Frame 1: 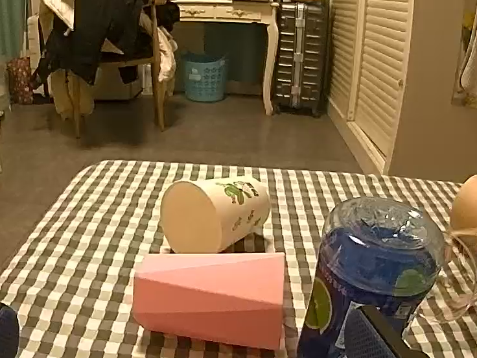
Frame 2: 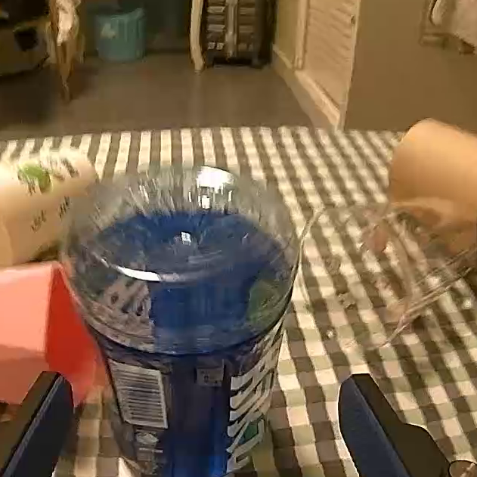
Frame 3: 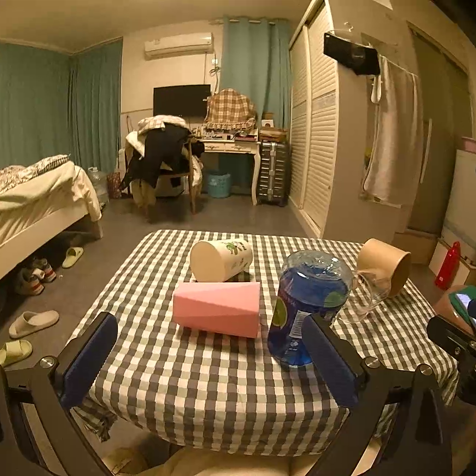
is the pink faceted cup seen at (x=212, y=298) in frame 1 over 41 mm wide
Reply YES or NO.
YES
